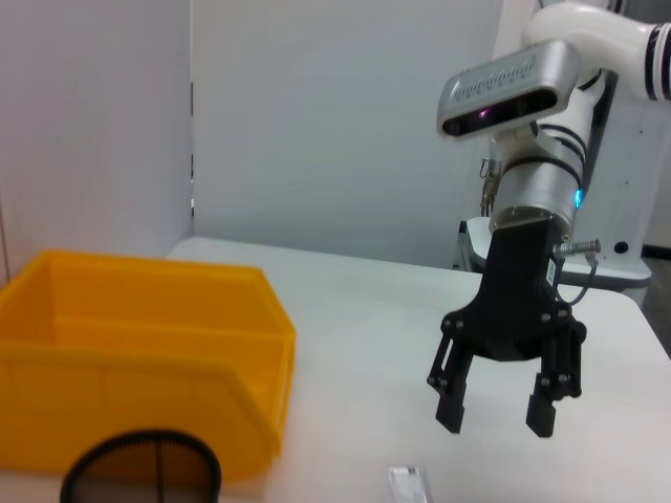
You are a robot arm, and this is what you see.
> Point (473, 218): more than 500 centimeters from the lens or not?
no
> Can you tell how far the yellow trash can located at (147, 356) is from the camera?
41.5 centimeters
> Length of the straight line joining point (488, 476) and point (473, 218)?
195.3 centimeters
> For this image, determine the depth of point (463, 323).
45.1 centimeters
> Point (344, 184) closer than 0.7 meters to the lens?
no
